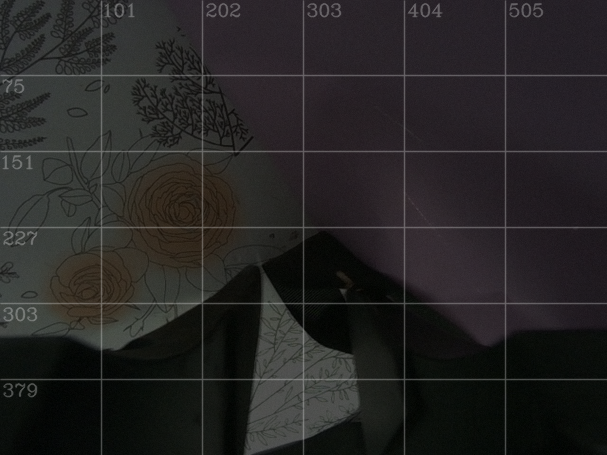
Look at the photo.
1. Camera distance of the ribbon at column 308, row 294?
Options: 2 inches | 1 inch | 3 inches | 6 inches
6 inches
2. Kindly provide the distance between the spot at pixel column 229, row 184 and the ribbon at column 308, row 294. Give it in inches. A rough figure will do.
2 inches.
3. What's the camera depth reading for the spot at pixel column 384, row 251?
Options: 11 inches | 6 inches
6 inches
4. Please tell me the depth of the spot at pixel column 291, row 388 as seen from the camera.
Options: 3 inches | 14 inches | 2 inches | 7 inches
7 inches
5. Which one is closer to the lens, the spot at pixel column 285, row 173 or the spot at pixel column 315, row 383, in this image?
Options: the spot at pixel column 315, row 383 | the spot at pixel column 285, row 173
the spot at pixel column 285, row 173
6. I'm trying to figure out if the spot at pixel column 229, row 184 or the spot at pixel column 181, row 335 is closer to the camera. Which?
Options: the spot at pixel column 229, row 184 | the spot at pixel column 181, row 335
the spot at pixel column 181, row 335
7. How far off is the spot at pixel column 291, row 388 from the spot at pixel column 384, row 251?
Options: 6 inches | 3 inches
3 inches
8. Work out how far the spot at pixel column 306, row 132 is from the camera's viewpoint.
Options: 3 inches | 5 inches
5 inches
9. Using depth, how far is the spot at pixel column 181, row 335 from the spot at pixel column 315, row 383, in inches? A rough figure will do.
5 inches.
